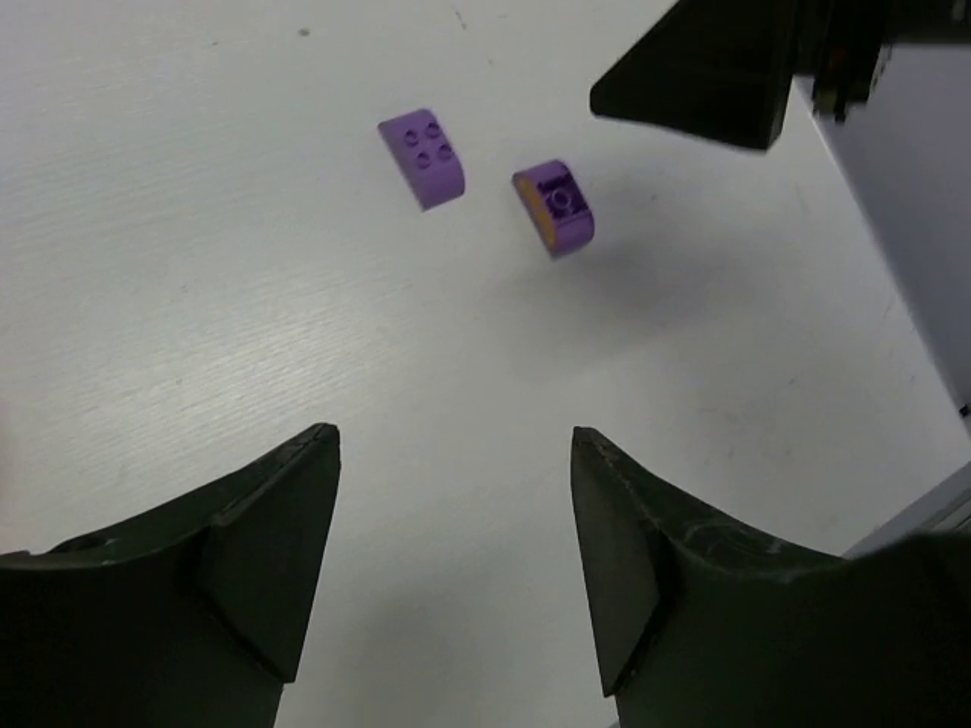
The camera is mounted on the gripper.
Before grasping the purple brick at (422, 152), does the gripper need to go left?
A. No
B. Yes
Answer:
B. Yes
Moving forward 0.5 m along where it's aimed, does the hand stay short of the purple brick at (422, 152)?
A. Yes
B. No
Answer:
B. No
